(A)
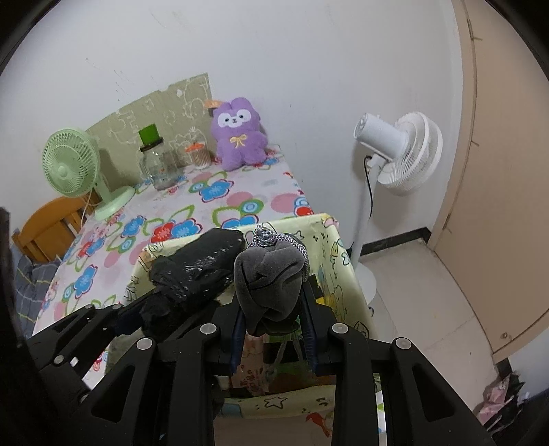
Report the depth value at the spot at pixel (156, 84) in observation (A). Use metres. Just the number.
0.439
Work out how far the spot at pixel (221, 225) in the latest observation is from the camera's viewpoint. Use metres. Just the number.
0.361
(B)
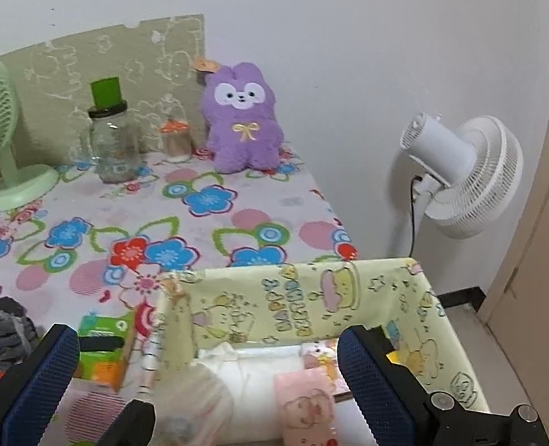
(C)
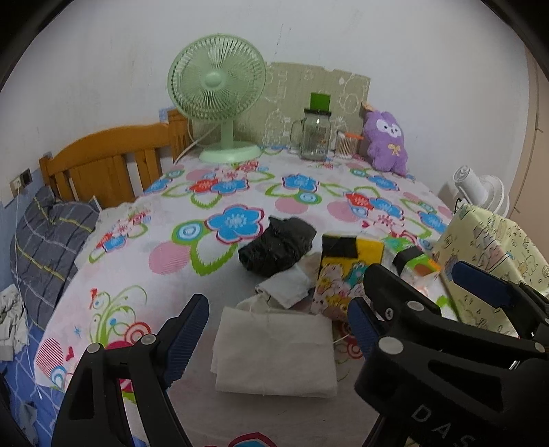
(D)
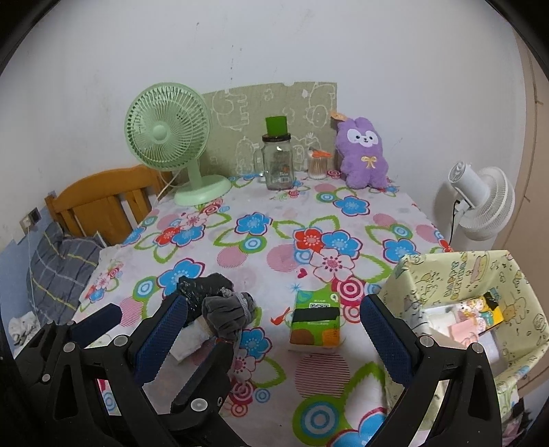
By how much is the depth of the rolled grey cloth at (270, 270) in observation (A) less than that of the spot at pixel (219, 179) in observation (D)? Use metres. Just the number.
0.497
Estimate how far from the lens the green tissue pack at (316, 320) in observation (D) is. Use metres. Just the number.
0.210
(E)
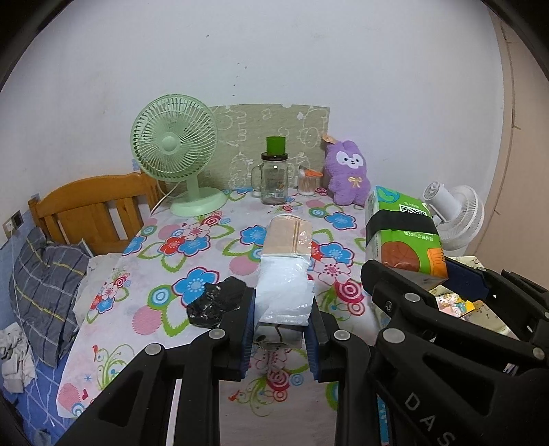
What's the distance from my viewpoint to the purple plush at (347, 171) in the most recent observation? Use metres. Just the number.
0.568
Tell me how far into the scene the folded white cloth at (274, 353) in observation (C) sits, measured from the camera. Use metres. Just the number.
0.138
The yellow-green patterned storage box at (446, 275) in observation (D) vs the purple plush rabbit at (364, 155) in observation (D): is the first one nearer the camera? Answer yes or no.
Yes
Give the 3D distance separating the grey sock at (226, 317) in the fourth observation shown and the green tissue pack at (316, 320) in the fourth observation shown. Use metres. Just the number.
0.095
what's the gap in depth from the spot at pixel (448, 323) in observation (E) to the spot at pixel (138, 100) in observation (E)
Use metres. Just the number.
0.417
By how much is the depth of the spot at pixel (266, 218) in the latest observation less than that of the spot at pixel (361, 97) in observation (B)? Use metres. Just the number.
0.203
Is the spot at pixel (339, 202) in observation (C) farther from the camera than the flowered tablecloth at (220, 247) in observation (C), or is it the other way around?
spot at pixel (339, 202) in observation (C)
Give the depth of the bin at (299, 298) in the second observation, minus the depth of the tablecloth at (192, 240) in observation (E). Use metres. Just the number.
-0.188
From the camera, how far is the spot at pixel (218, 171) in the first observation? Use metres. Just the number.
0.541
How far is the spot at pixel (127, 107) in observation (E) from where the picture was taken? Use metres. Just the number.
0.467
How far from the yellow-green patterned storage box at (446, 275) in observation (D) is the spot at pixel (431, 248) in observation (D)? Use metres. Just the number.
0.169
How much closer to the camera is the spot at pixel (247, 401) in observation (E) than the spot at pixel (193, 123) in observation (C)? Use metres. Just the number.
0.382
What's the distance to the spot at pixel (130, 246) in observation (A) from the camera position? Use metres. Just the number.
0.367
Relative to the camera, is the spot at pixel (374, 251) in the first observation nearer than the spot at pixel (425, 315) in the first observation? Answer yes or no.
No
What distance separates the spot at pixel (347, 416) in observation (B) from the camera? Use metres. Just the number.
0.228
